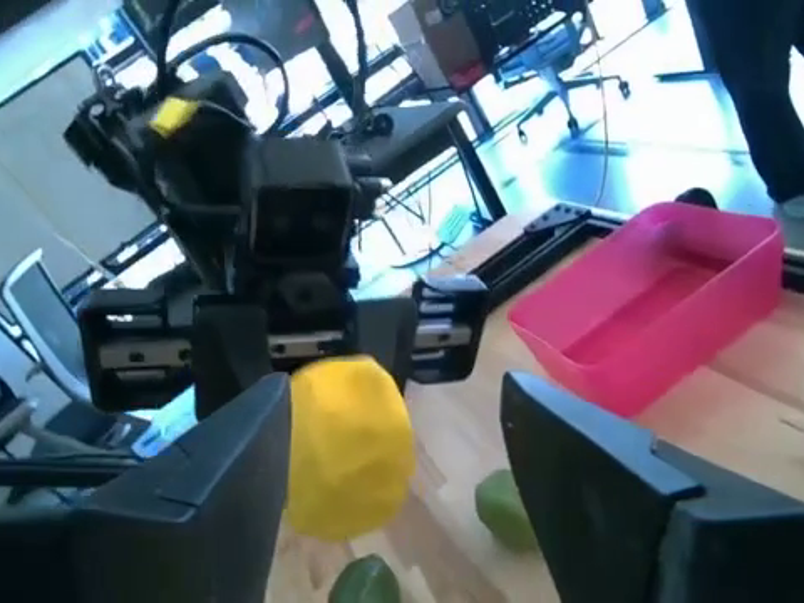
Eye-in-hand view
how do i move the hand so it points straight at the dark green round fruit at pixel x=499, y=505, left/right and up/down
Give it in cm. Return JSON. Use signs: + is left and up.
Answer: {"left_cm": -8.8, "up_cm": -20.4}
Would a 40 cm advance of the TCP along its approach vector fall short of the dark green round fruit at pixel x=499, y=505? Return JSON.
Answer: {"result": false}
